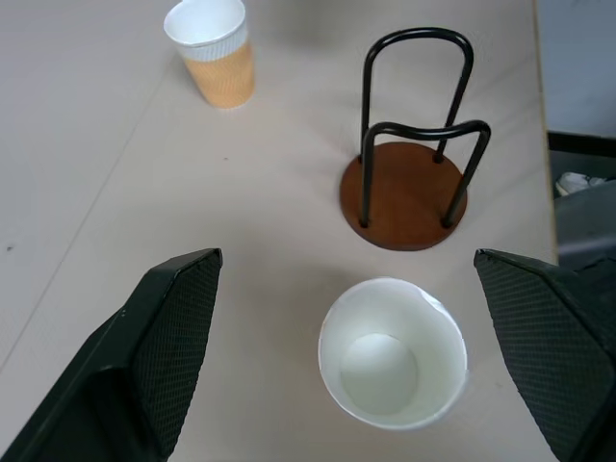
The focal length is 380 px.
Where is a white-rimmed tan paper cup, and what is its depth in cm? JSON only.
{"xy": [392, 350], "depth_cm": 26.7}
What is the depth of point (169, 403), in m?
0.070
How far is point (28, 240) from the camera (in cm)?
35.0
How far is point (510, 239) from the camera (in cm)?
30.0
